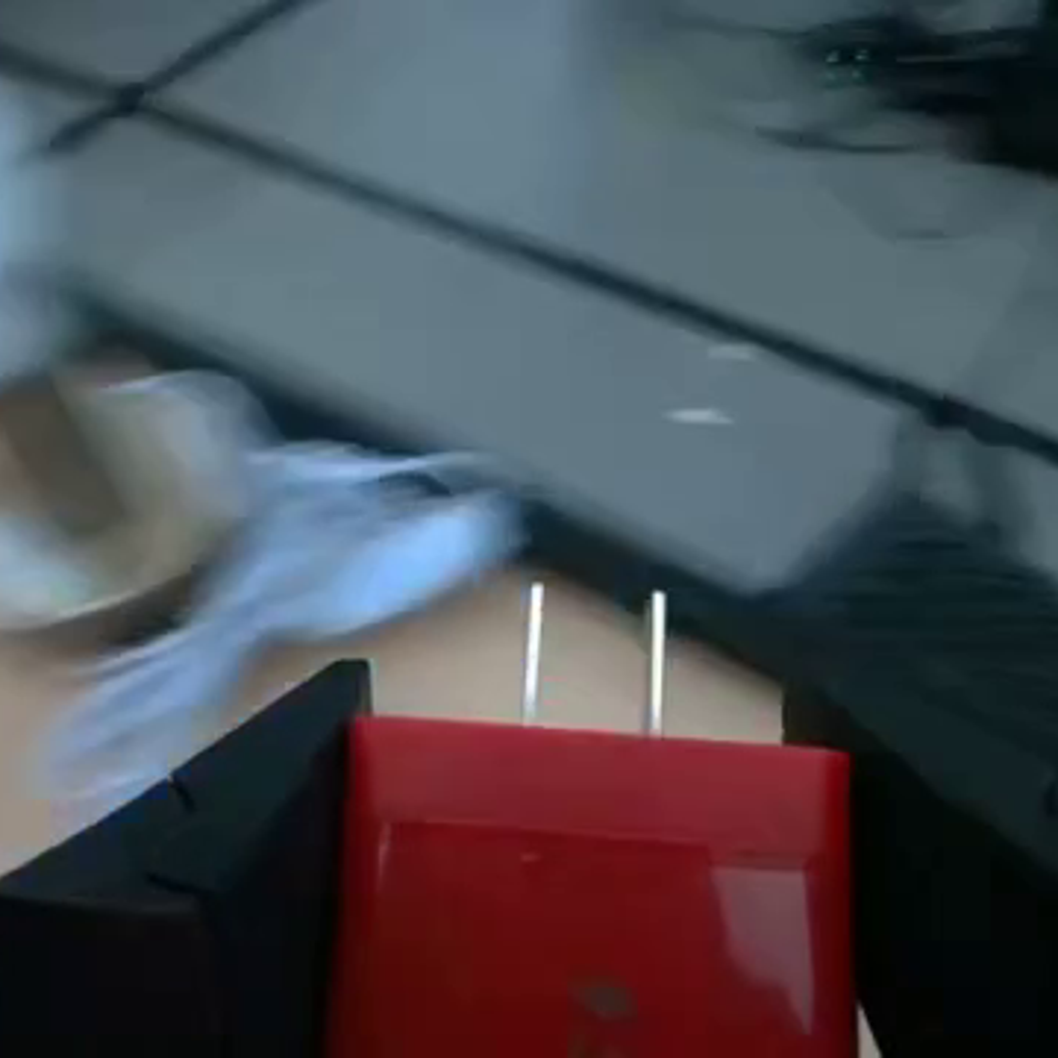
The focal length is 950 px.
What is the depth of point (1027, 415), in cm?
142.0
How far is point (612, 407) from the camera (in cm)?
137.3
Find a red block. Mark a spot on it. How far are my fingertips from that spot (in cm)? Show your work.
Where the fingertips would meet: pixel (570, 697), depth ≈ 10.9 cm
Red block: pixel (601, 877), depth ≈ 7.8 cm
Forward = object depth − fingertip depth = 7.8 − 10.9 = -3.1 cm
Right of the fingertips ≈ 0.0 cm
Down from the fingertips ≈ 1.0 cm
Straight-line distance = √(forward² + right² + down²) = √((-3.1)² + 0.0² + 1.0²) = 3.3 cm
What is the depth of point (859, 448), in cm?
134.0
